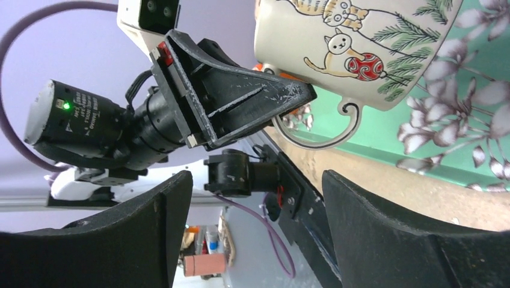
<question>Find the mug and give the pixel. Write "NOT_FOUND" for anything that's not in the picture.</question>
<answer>column 355, row 48</answer>
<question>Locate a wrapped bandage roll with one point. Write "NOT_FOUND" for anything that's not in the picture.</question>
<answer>NOT_FOUND</answer>
